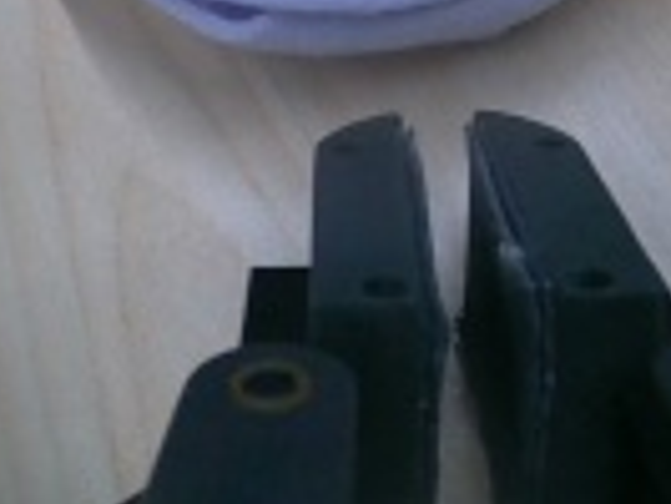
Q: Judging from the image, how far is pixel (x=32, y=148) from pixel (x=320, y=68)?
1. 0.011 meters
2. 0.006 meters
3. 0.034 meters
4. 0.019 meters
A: 3
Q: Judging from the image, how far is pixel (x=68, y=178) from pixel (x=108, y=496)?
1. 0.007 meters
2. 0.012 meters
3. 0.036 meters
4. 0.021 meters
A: 3
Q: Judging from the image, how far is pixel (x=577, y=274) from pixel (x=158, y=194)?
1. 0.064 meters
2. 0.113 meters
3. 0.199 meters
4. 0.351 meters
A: 1
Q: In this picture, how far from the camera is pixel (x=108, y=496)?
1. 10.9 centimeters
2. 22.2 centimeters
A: 1
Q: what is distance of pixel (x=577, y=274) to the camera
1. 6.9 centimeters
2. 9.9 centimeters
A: 1
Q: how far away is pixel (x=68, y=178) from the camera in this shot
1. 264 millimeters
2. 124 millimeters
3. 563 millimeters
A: 2
